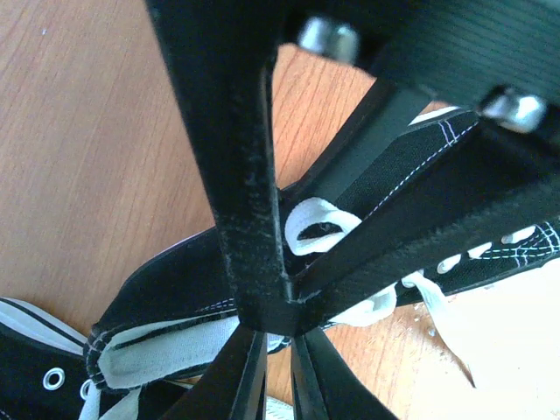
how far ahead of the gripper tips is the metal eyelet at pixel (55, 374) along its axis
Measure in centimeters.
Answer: Approximately 3.4 centimeters.
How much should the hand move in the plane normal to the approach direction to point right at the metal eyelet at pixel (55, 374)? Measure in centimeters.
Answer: Left by 9.9 centimeters, then down by 5.7 centimeters.
